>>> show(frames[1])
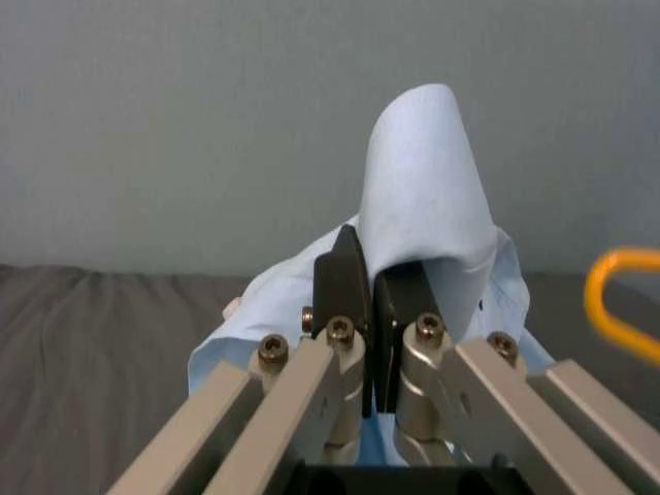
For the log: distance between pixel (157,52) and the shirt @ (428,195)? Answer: 432 mm
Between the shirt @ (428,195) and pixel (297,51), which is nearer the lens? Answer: I'd say the shirt @ (428,195).
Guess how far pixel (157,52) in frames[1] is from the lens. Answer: 423 mm.
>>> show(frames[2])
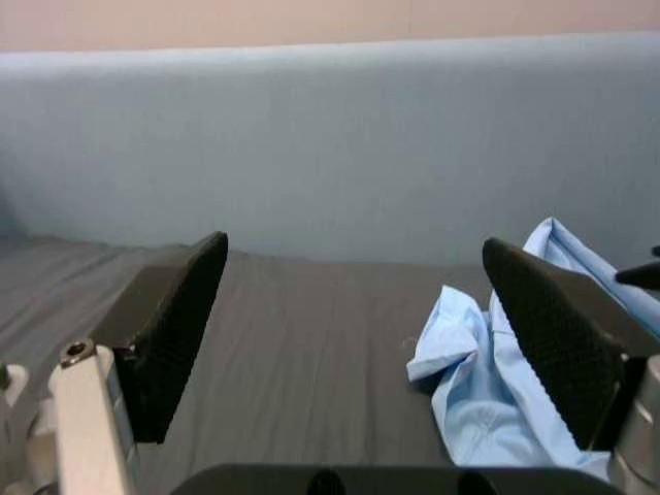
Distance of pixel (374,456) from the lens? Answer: Around 393 mm.
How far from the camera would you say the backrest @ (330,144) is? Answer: Somewhere near 778 mm.
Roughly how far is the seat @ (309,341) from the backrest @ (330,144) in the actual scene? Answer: That's roughly 377 mm.
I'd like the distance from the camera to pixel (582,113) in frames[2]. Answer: It's roughly 680 mm from the lens.
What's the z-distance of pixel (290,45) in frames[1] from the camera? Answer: 428 mm or so.
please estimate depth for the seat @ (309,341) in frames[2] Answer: About 543 mm.
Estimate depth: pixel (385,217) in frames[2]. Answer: Its depth is about 805 mm.
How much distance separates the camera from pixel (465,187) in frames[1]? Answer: It's 118 mm away.
